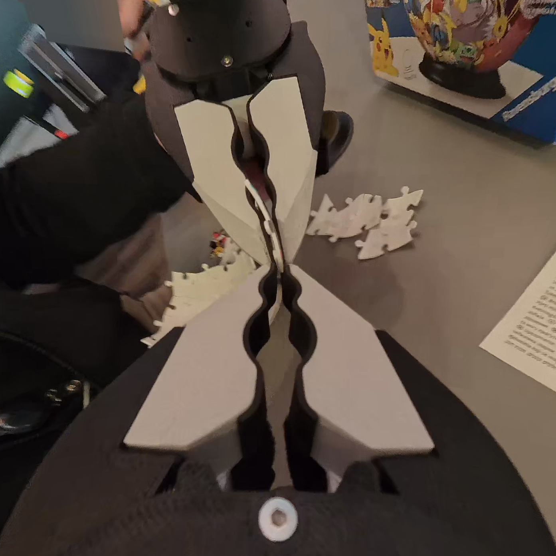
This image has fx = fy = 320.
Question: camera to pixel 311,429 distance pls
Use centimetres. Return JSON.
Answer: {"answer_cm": 6.8}

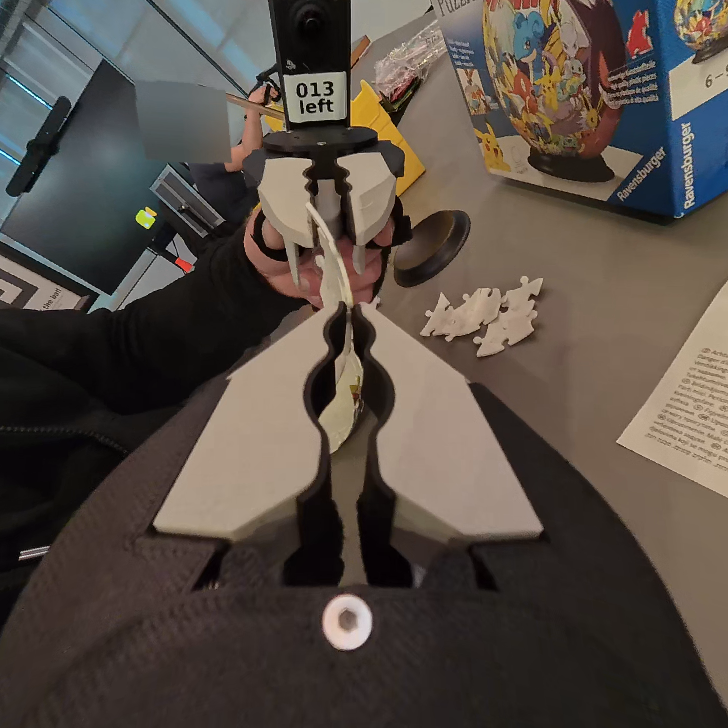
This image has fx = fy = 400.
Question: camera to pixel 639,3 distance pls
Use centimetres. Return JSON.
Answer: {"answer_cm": 16.2}

